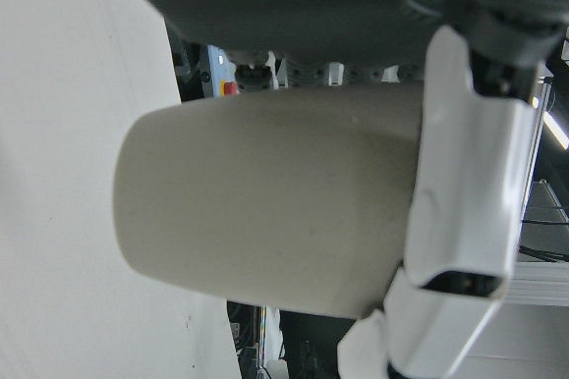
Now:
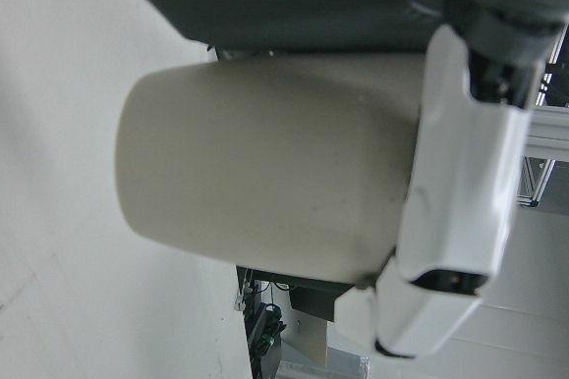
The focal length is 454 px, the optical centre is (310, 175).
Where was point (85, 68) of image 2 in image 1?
[132, 308]
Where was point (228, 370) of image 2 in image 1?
out of view
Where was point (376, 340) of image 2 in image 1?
on the gripper
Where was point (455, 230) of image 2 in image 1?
moved
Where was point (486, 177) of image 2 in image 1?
moved
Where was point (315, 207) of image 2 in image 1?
moved
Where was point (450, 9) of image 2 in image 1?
on the gripper
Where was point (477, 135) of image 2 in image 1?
moved
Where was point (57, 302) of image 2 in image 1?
out of view
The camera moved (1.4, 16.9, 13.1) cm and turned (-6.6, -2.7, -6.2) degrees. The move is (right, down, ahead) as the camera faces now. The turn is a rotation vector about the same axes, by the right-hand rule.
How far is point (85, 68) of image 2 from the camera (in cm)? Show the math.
Match in image 1: (132, 308)
Lens distortion: small
Corrected for the turn = (132, 308) rotated by (6.6, 2.7, 6.2) degrees = (150, 233)
Disparity in y = 233 − 68 = 165 px
Pixels from centre = 233 − 175 = 58 px
Depth = (focal length × move down − pixels from centre × move ahead) / disparity = (454 × 16.9 − 58 × 13.1) / 165 = (7672.6 − 759.8) / 165 = 6912.8 / 165 = 41.9 cm
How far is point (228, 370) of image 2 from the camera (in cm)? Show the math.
Match in image 1: out of view, so can't triangulate
Depth ≈ 94.7 cm
